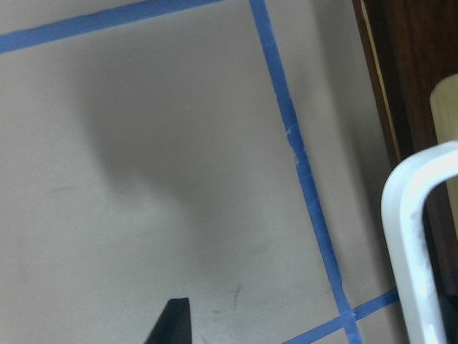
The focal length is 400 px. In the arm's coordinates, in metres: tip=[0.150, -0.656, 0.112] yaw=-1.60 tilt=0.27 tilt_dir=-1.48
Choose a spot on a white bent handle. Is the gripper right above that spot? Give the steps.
White bent handle: pixel (415, 238)
Going straight down, the gripper lands at: (253, 233)
Error right in the picture ≈ 0.036 m
Error up in the picture ≈ 0.028 m
Picture right, in the arm's axes = (cos(yaw), sin(yaw)) = (cos(-1.60), sin(-1.60)) = (-0.029, -1.000)
Picture up, in the arm's axes = (-sin(yaw), cos(yaw)) = (1.000, -0.029)
Move = error right × picture right + error up × picture up = 0.036 × (-0.029, -1.000) + 0.028 × (1.000, -0.029) = (0.027, -0.037) m
Target = tip + move = (0.150, -0.656) + (0.027, -0.037) = (0.177, -0.693) m
Length of the move = √(0.027² + (-0.037)²) = 0.046 m
Lined up (within 0.02 m)? 0.046 ≥ 0.02, so no
